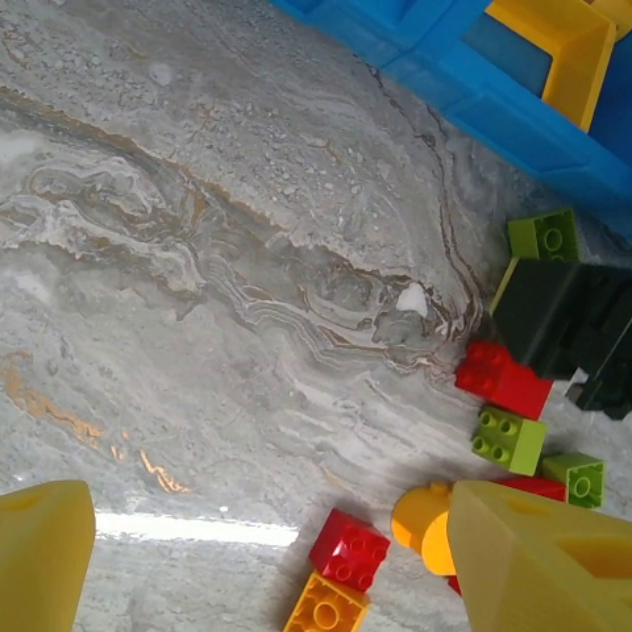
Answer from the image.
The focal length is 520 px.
To line the gripper up with the blue plastic bin at (x=454, y=55), it should move 8.0 centimeters to the right and 7.8 centimeters up.
The axial distance from the jaws to the lime green brick at (x=507, y=440) is 17.1 centimeters.
Ignoring sideways offset, the blue plastic bin at (x=454, y=55) is ahead of the fingertips along the gripper's axis by 18.3 centimeters.
With respect to the gripper tips, the lateral displacement of the lime green brick at (x=507, y=440) is 13.9 centimeters to the right.
